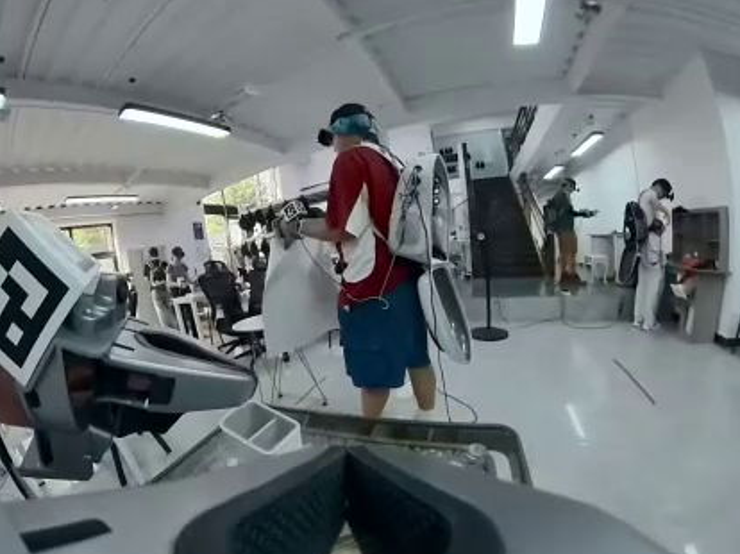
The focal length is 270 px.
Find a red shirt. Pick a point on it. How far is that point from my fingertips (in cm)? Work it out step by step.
Where the fingertips would meet: pixel (331, 441), depth ≈ 10.7 cm
Red shirt: pixel (361, 188), depth ≈ 88.3 cm
Ahead = object depth − fingertip depth = 88.3 − 10.7 = 77.6 cm
Right of the fingertips ≈ 5.5 cm
Down from the fingertips ≈ -49.6 cm
Straight-line distance = √(ahead² + right² + down²) = √(77.6² + 5.5² + (-49.6)²) = 92.3 cm
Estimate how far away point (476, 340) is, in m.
2.584
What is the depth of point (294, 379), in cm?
229.2
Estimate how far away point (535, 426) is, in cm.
125.0
